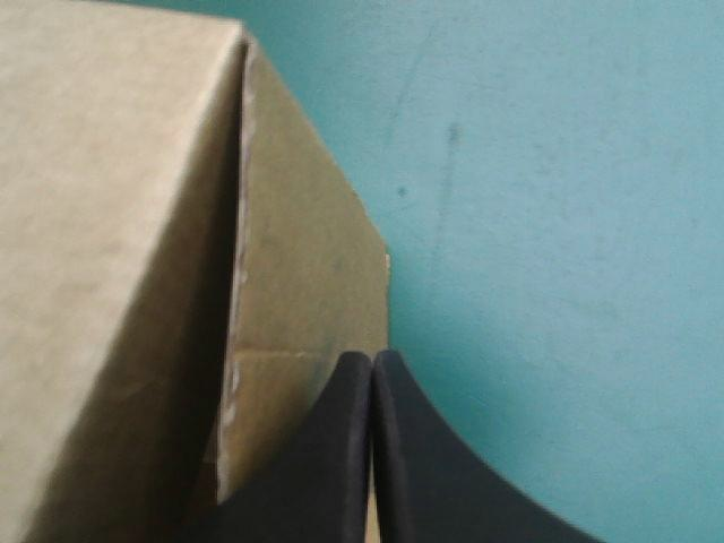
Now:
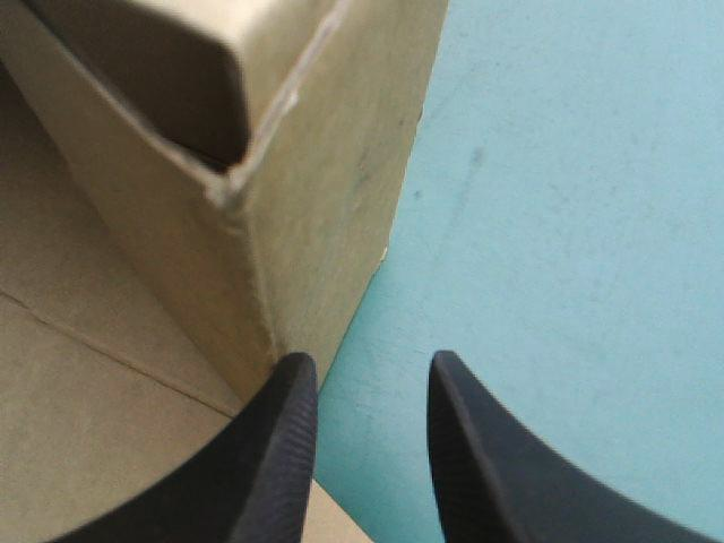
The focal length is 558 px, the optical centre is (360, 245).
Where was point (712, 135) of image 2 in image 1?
[705, 36]
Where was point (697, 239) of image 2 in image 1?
[701, 163]
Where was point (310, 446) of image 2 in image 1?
on the gripper
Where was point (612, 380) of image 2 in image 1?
[629, 336]
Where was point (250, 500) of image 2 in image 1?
on the gripper
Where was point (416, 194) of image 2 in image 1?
[400, 192]
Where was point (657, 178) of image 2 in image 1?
[650, 105]
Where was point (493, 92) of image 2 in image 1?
[457, 54]
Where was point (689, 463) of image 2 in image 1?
[717, 400]
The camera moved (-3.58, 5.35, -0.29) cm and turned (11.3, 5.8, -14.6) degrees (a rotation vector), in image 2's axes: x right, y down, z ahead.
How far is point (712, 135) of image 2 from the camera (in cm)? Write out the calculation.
Match in image 1: (705, 36)
Lens distortion: small
Without the rotation = (705, 36) rotated by (-11.3, -5.8, 14.6) degrees = (645, 238)
Shift in y = 238 − 135 = 103 px
Pixels from centre = 238 − 245 = -7 px
Depth = (focal length × move down − pixels from centre × move ahead) ÷ shift = (558 × 5.35 − (-7) × (-0.29)) ÷ 103 = (2985.3 − 2.03) ÷ 103 = 2983.27 ÷ 103 = 29.0 cm
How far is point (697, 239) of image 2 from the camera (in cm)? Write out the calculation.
Match in image 1: (701, 163)
Lens distortion: small
Without the rotation = (701, 163) rotated by (-11.3, -5.8, 14.6) degrees = (625, 351)
Shift in y = 351 − 239 = 112 px
Pixels from centre = 351 − 245 = 106 px
Depth = (focal length × move down − pixels from centre × move ahead) ÷ shift = (558 × 5.35 − 106 × (-0.29)) ÷ 112 = (2985.3 − (-30.74)) ÷ 112 = 3016.04 ÷ 112 = 26.9 cm
